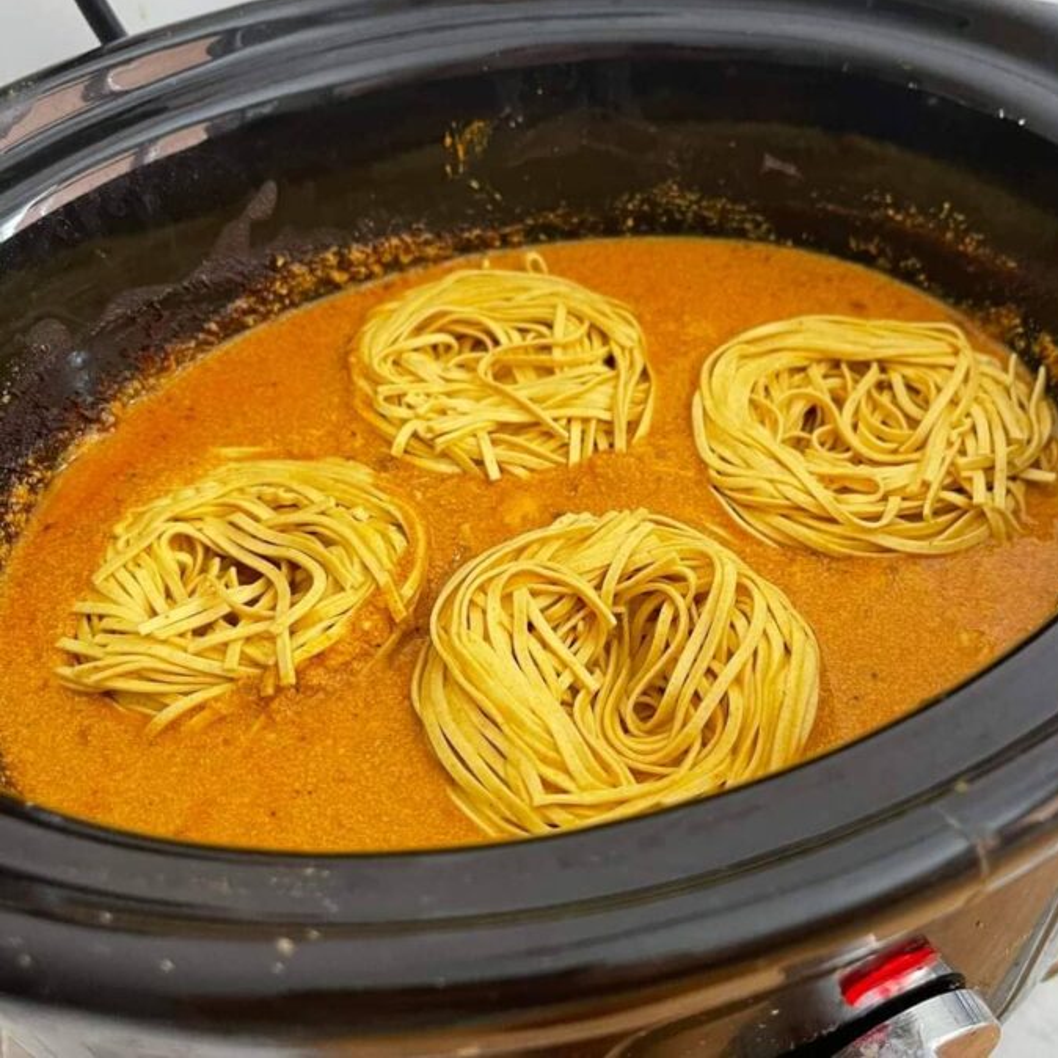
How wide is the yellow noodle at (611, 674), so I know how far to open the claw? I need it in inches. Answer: Around 3.3 in.
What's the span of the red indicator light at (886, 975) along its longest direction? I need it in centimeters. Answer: Around 1.6 cm.
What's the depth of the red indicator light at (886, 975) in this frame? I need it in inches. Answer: Around 12.0 in.
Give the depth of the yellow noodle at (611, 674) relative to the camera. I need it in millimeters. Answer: Around 404 mm.
